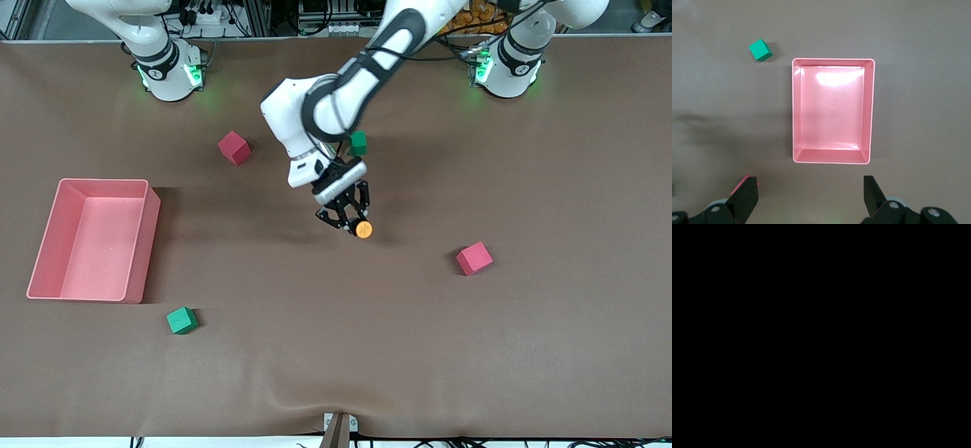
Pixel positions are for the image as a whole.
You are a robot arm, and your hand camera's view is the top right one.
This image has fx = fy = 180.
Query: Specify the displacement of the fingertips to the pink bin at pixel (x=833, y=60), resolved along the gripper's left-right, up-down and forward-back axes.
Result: 1.8in to the right, 6.7in up, 15.3in forward
